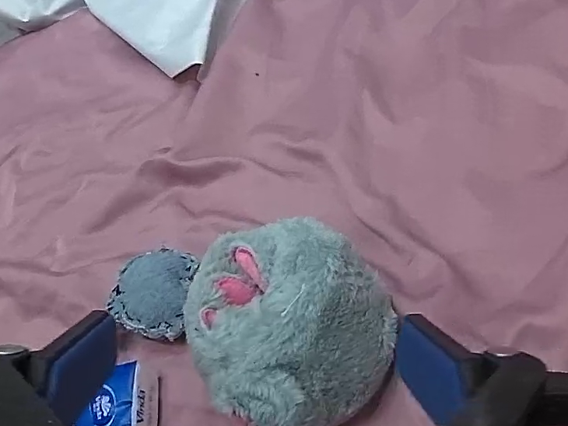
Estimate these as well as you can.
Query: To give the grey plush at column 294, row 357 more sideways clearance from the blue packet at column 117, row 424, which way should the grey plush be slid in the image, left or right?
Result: right
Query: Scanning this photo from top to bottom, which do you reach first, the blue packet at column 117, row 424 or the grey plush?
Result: the grey plush
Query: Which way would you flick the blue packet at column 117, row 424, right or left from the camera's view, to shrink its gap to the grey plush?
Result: right
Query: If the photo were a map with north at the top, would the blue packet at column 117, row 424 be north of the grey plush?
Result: no
